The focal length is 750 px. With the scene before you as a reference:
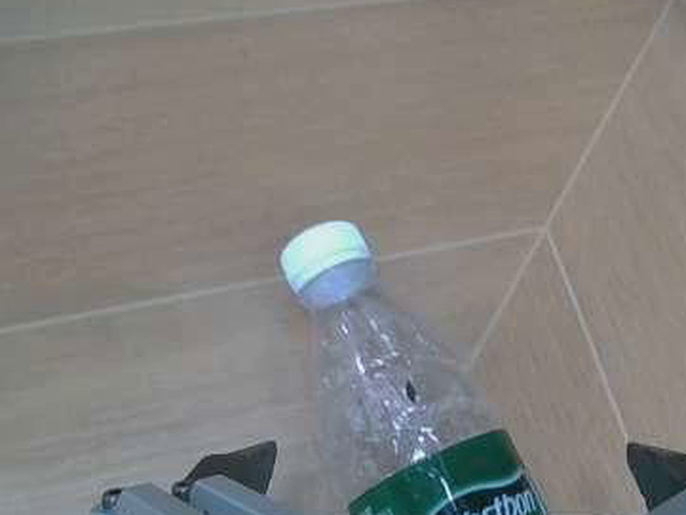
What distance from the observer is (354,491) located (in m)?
0.239

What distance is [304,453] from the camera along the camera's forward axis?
0.280 meters

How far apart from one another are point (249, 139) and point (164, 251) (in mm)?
66

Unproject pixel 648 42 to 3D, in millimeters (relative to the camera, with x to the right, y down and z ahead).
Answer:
(164, -115, 388)

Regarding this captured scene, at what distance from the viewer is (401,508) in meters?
0.218

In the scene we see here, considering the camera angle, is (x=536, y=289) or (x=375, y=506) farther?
(x=536, y=289)

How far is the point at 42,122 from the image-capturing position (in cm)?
33.9

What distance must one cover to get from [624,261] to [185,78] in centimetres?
21.8

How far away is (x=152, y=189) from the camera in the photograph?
0.327 metres

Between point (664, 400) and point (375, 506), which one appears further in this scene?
point (664, 400)

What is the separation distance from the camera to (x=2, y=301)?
301 mm

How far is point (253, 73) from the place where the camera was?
1.179 feet

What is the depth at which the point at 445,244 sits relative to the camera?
0.325 meters

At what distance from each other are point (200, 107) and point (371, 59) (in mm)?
86

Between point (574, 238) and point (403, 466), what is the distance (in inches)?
6.07

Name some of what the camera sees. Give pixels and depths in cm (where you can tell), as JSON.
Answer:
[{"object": "wooden floor", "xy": [105, 109], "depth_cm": 34.4}, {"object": "clear bottle", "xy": [409, 407]}]

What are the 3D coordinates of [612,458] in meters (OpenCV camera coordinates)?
(0.108, 0.081, 0.285)
